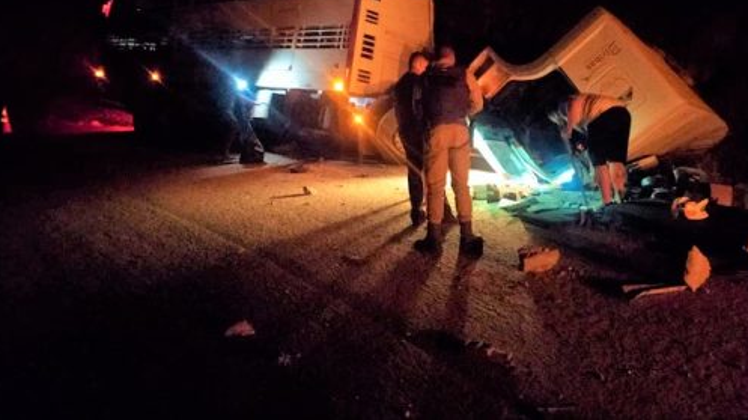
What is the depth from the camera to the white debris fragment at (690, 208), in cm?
465.6
